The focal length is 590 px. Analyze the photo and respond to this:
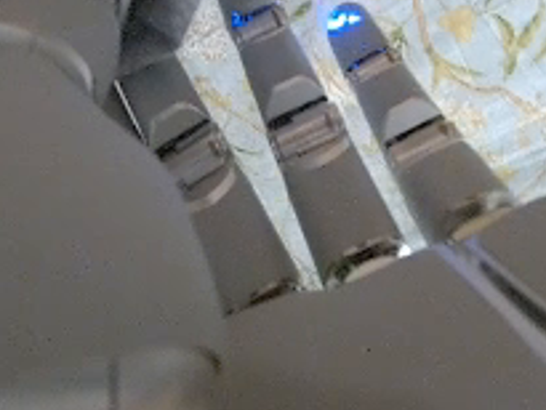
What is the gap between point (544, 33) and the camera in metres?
0.688

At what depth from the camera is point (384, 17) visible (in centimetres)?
72.2

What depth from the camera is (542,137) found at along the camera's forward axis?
2.508ft

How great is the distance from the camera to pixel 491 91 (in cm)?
74.5

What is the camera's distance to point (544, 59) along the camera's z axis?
70.6 centimetres

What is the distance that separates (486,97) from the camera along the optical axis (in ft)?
2.462
